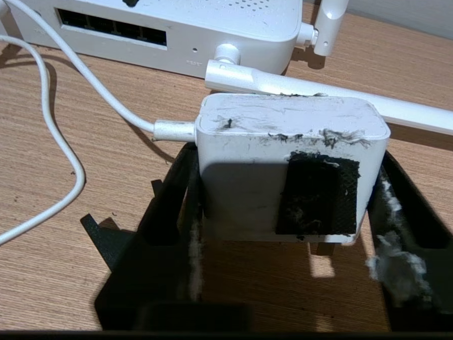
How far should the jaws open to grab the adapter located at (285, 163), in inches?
2.2 inches.
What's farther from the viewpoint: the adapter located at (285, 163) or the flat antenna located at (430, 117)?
The flat antenna.
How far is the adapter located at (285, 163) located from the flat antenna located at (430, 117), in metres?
0.099 metres.
